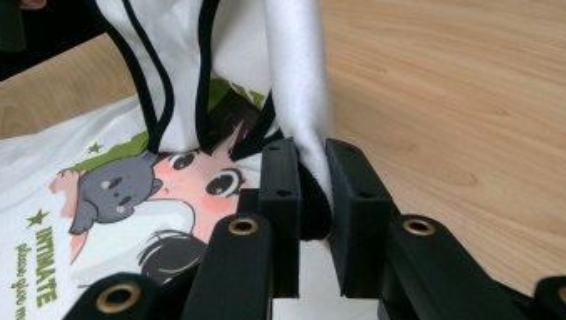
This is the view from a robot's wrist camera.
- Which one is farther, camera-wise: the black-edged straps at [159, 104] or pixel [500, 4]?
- Pixel [500, 4], by depth.
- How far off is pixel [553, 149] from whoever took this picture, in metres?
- Around 0.212 metres.
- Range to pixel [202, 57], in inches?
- Close to 8.6 inches.
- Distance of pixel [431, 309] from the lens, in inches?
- 2.1 inches.
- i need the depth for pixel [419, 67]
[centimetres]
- Close to 29.6 centimetres.
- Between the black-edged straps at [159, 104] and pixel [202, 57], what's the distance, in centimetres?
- Roughly 6.4 centimetres.
